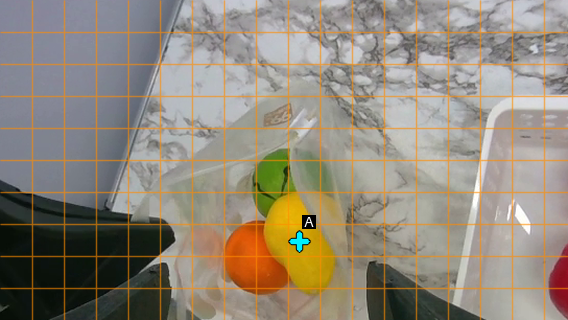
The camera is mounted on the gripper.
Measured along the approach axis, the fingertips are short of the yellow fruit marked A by 12.2 cm.
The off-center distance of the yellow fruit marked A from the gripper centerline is 1.7 cm to the right.
